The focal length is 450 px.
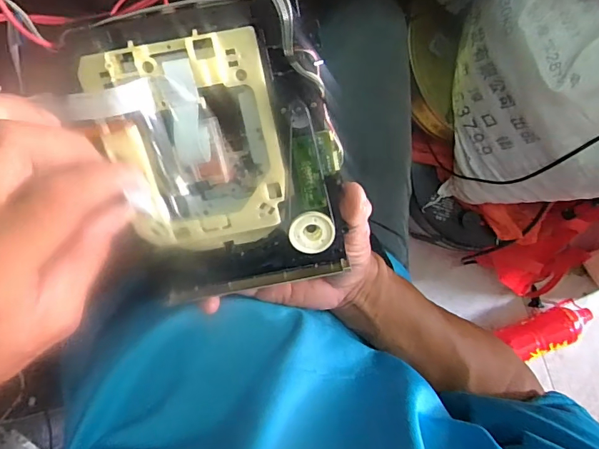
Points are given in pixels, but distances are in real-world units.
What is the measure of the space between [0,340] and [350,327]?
10.47 inches

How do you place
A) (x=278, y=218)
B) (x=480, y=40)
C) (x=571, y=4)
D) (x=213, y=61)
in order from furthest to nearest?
(x=480, y=40)
(x=571, y=4)
(x=278, y=218)
(x=213, y=61)

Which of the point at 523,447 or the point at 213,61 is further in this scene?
the point at 523,447

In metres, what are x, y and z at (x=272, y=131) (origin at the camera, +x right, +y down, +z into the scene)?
(-0.015, -0.051, 0.246)

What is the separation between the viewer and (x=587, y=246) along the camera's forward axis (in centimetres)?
90.3

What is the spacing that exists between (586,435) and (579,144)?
1.186 feet

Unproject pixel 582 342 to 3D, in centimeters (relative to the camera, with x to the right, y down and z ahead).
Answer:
(65.2, 27.1, 100.5)

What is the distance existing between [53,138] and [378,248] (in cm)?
34.6

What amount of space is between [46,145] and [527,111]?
0.520 metres

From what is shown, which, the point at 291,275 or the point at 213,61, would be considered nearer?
the point at 213,61

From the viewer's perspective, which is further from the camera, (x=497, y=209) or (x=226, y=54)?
(x=497, y=209)

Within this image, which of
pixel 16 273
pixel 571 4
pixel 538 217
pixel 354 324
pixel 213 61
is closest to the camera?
pixel 16 273

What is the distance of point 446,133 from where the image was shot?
2.180 feet

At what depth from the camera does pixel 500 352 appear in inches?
16.38

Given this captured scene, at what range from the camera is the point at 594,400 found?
106.1cm

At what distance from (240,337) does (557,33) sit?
18.56 inches

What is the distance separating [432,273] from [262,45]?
917mm

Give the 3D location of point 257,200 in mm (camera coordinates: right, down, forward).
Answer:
(-24, -14, 264)

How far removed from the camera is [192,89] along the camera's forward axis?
23.1cm

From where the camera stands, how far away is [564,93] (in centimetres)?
49.5

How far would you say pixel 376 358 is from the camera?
1.212ft

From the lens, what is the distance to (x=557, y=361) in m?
1.025

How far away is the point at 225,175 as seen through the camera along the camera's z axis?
258 mm
